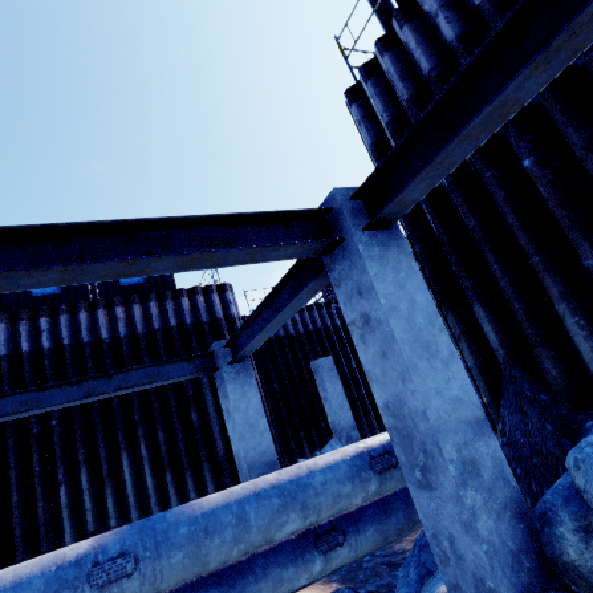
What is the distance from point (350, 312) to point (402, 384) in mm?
874

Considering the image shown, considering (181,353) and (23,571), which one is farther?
(181,353)

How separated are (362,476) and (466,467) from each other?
6.57 feet

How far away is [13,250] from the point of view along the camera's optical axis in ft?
9.92

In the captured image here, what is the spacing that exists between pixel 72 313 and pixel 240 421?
23.1 ft

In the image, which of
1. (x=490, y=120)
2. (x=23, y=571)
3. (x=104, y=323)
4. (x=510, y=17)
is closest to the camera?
(x=510, y=17)

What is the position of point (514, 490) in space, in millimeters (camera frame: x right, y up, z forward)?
(1764, -1573, 3643)

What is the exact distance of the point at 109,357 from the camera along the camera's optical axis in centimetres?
1182

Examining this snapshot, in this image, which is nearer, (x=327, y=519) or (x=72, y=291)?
(x=327, y=519)

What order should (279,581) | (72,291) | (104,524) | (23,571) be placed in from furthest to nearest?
(72,291) > (104,524) > (279,581) > (23,571)

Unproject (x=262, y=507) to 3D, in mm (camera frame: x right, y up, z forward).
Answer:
(-387, -2277, 4676)

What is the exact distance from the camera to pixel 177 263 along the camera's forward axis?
11.5 ft

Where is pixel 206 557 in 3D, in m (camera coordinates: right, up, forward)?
(-0.92, -2.61, 4.30)

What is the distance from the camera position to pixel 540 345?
17.3ft

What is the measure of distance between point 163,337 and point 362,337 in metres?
9.84

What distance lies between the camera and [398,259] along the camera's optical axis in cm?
419

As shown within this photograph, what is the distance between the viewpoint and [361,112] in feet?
24.2

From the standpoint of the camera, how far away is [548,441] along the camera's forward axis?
485 centimetres

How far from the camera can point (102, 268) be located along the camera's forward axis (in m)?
3.18

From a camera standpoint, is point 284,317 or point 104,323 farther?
point 104,323

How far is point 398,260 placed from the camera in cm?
419

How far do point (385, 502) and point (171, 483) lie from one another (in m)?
7.29

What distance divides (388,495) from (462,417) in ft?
9.47
